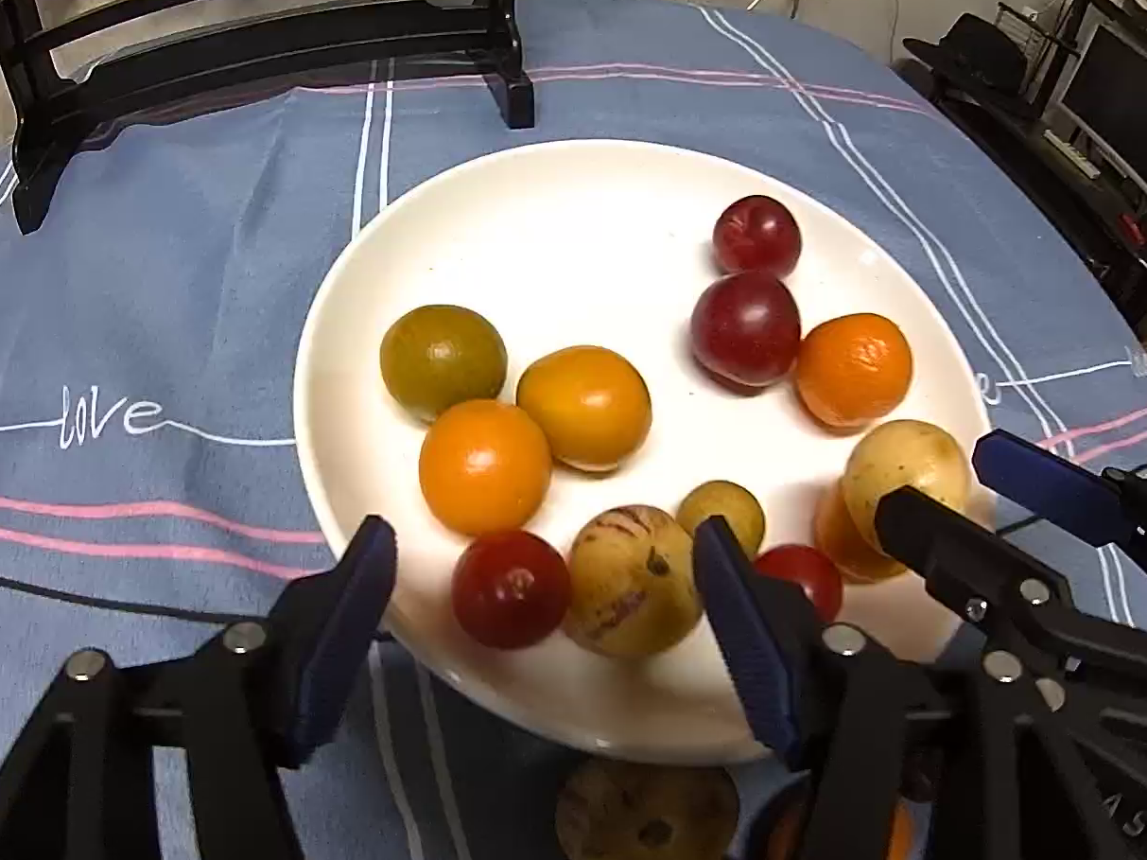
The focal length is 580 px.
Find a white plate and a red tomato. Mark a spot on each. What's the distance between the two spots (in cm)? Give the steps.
White plate: pixel (570, 241), depth ≈ 24.8 cm
Red tomato: pixel (512, 591), depth ≈ 12.7 cm
Gap in the image plane ≈ 10.9 cm
Depth gap = 24.8 - 12.7 = 12.1 cm
Total distance = √(gap in the image plane² + depth gap²) = √(10.9² + 12.1²) = 16.3 cm
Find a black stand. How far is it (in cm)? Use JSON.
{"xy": [134, 83], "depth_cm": 28.6}
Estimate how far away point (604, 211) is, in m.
0.26
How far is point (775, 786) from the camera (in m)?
0.13
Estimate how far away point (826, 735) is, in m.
0.06
